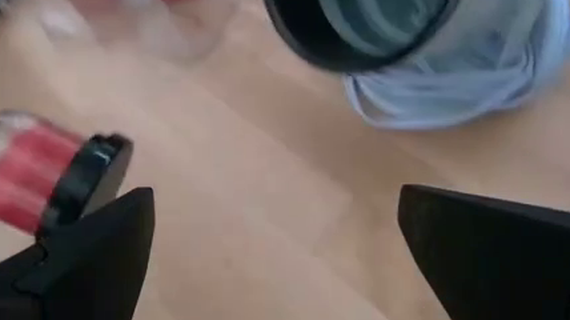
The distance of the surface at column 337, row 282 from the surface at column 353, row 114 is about 122 millimetres.
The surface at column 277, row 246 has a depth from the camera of 295 millimetres.
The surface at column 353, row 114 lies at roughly 329 millimetres from the camera.
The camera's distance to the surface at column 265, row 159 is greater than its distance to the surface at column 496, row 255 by 248 millimetres.
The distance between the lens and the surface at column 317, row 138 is 325 millimetres.
